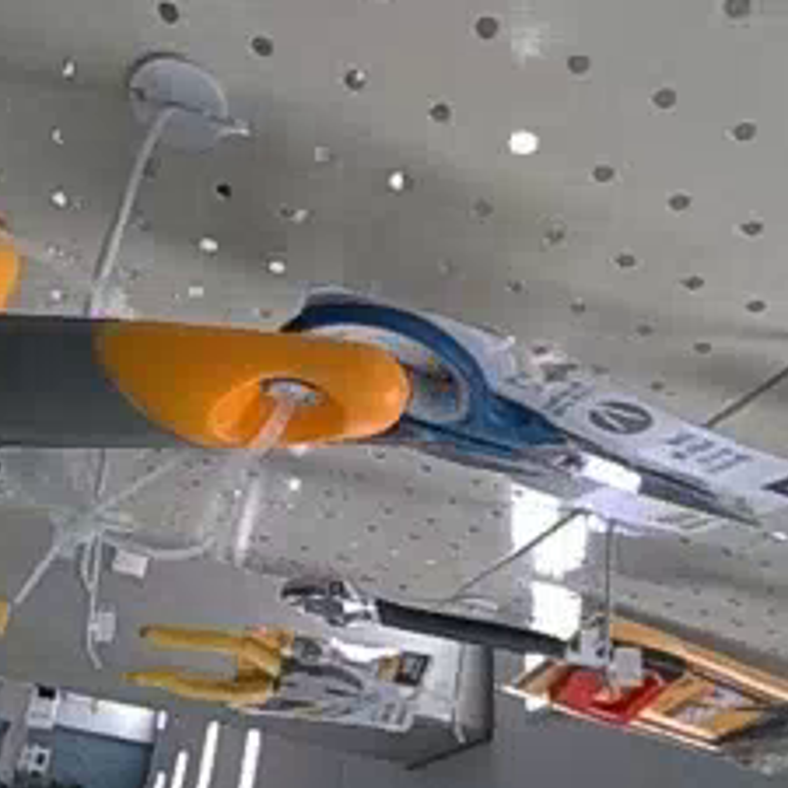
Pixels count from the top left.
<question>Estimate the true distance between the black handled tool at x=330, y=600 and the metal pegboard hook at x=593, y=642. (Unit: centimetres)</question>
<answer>around 15.4cm</answer>
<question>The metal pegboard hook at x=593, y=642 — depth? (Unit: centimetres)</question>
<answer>around 40.3cm</answer>
